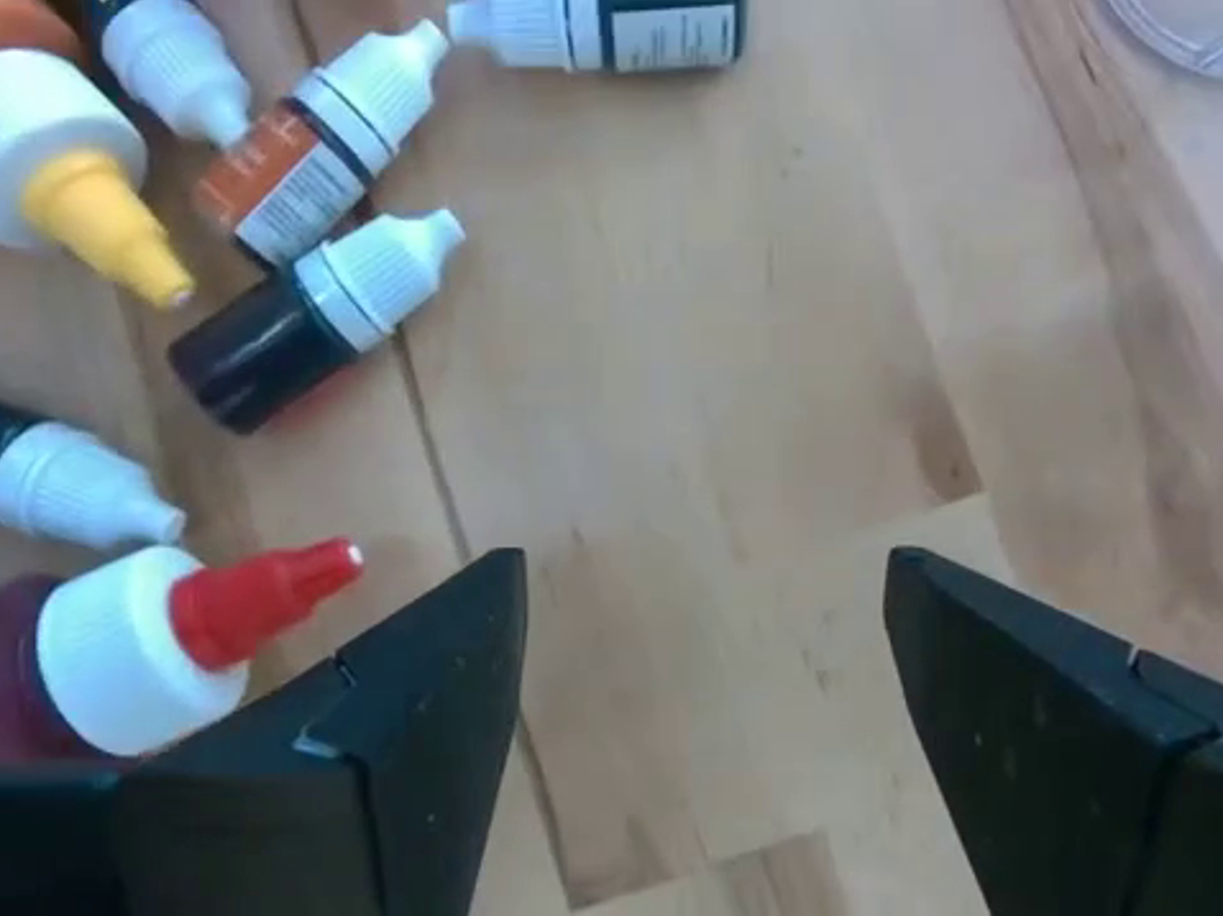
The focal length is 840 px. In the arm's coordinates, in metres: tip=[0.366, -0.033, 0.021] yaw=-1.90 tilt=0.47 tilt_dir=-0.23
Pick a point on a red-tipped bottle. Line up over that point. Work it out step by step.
Red-tipped bottle: pixel (85, 661)
Where the gripper would land: (720, 585)
Error right in the picture ≈ -0.086 m
Error up in the picture ≈ -0.009 m
Picture right, in the arm's axes = (cos(yaw), sin(yaw)) = (cos(-1.90), sin(-1.90)) = (-0.323, -0.946)
Picture up, in the arm's axes = (-sin(yaw), cos(yaw)) = (0.946, -0.323)
Move = error right · picture right + error up · picture up = -0.086 · (-0.323, -0.946) + (-0.009) · (0.946, -0.323) = (0.019, 0.084) m
New position = tip + move = (0.366, -0.033) + (0.019, 0.084) = (0.385, 0.051) m
Distance to move = √(0.019² + 0.084²) = 0.086 m
Lined up before the move (within 0.02 m)? 0.086 ≥ 0.02, so no
